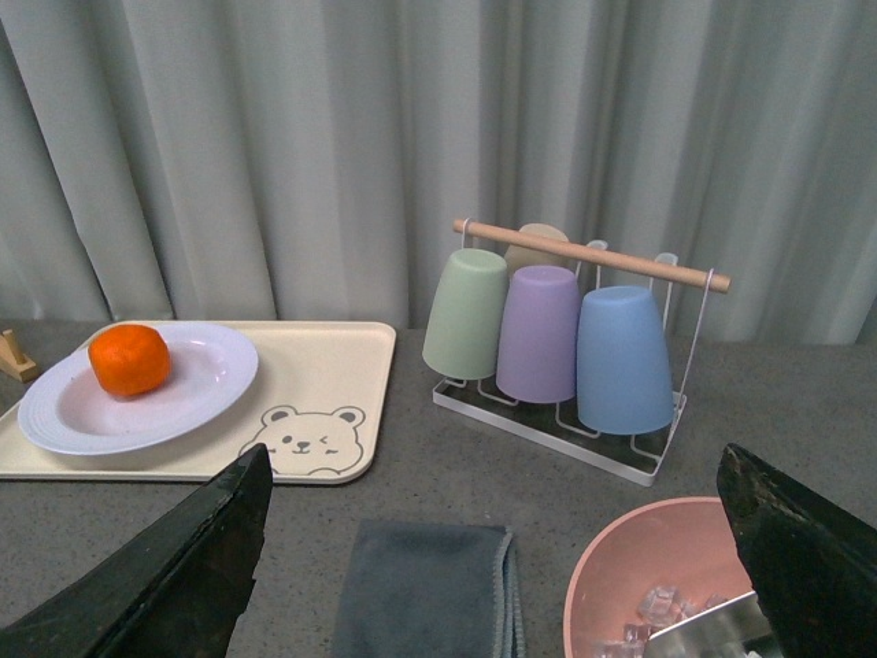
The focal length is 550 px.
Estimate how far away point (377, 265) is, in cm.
68.3
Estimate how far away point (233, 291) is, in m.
0.698
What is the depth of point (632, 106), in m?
0.610
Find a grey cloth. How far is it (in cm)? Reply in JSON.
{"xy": [428, 591], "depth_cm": 37.6}
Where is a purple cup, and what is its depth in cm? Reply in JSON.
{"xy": [537, 333], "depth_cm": 45.8}
